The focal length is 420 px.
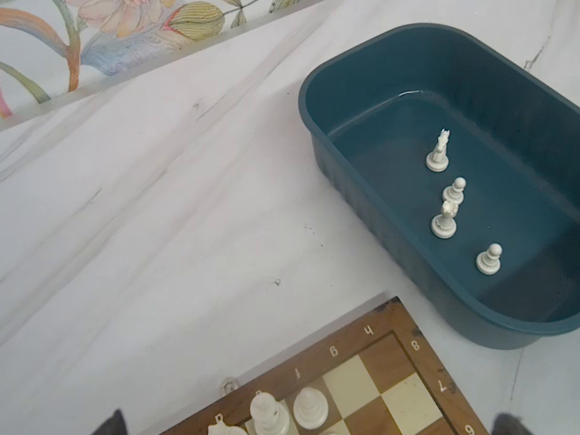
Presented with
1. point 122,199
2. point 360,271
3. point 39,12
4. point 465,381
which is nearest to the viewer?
point 465,381

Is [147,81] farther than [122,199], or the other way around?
[147,81]

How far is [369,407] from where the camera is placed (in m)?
0.248

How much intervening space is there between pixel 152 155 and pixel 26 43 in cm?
18.4

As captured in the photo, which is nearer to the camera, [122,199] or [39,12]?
[122,199]

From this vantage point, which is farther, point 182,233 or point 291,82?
point 291,82

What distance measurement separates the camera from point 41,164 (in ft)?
1.309

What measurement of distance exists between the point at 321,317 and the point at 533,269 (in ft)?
0.506

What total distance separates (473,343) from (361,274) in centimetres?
8.5

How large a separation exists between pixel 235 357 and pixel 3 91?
374 millimetres

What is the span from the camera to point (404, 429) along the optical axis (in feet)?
0.788

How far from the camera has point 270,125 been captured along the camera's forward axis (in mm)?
398

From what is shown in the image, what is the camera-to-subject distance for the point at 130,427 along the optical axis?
0.891ft

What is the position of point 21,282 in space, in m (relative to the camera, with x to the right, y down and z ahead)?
(-0.203, 0.045, 0.335)

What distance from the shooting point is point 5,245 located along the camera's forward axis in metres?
0.354

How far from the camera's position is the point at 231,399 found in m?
0.260

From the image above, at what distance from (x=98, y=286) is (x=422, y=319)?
0.237 m

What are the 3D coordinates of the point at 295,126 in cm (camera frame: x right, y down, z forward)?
(0.6, -8.0, 39.4)

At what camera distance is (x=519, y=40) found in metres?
0.431

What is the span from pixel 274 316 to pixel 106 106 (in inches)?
10.94

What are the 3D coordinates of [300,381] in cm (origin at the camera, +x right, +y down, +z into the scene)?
(0.7, 9.2, 26.0)

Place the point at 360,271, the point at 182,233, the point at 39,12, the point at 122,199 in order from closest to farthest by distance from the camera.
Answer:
the point at 360,271 → the point at 182,233 → the point at 122,199 → the point at 39,12

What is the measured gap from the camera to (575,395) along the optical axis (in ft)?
0.828
